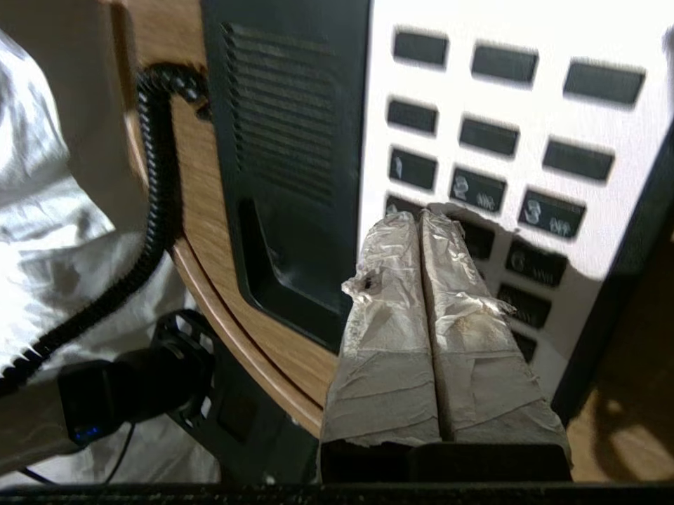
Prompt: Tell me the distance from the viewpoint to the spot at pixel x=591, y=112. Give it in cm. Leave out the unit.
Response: 9.8

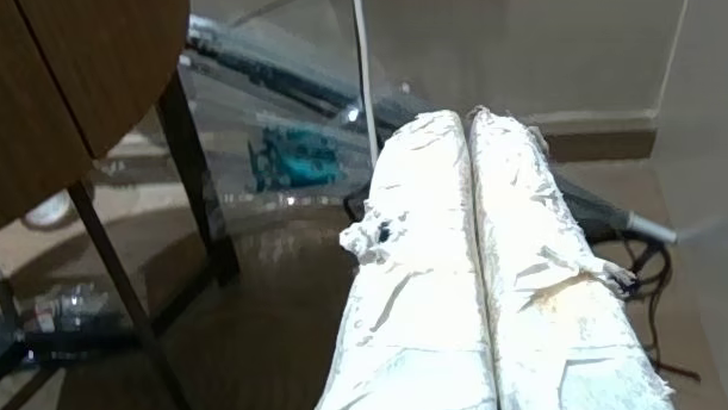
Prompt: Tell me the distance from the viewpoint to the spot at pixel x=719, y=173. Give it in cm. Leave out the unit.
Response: 75.0

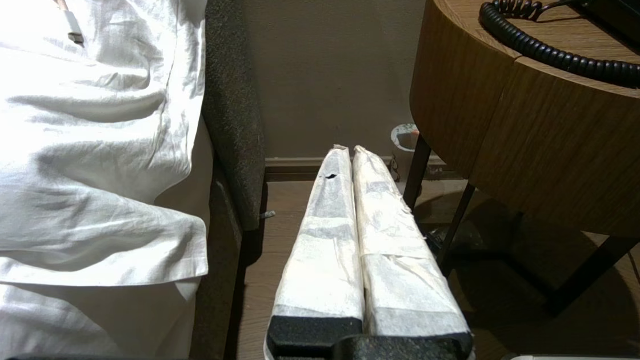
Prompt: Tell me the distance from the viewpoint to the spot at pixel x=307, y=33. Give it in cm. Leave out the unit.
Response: 70.1

